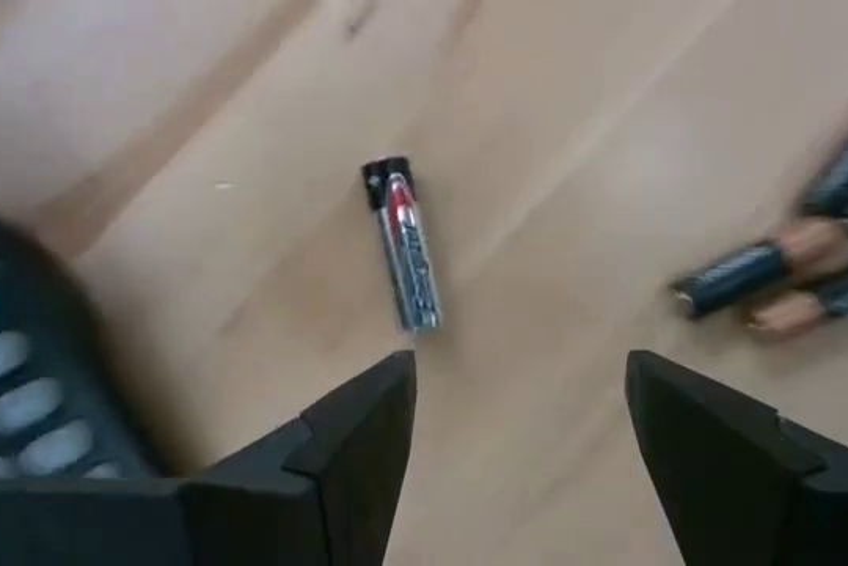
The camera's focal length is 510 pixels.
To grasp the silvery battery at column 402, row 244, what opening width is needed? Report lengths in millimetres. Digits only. 12
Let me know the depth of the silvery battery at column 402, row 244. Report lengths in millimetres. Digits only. 144
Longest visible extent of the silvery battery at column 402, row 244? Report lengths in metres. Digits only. 0.049
